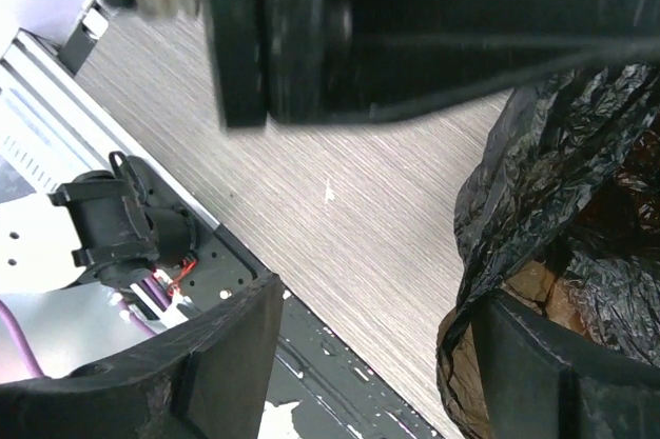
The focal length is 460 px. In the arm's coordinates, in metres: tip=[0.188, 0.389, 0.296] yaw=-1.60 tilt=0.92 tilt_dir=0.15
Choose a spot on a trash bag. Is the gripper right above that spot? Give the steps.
Trash bag: at (644, 210)
Spot straight below the gripper: (448, 261)
Gap right in the image ≈ 0.149 m
Gap up in the image ≈ 0.040 m
Image right, in the arm's axes = (cos(yaw), sin(yaw)) = (cos(-1.60), sin(-1.60)) = (-0.029, -1.000)
Image up, in the arm's axes = (-sin(yaw), cos(yaw)) = (1.000, -0.029)
Move = gap right × image right + gap up × image up = 0.149 × (-0.029, -1.000) + 0.040 × (1.000, -0.029) = (0.036, -0.150) m
New position = tip + move = (0.188, 0.389) + (0.036, -0.150) = (0.224, 0.239) m
Distance to move = √(0.036² + (-0.150)²) = 0.154 m
Lined up (within 0.02 m)? 0.154 ≥ 0.02, so no
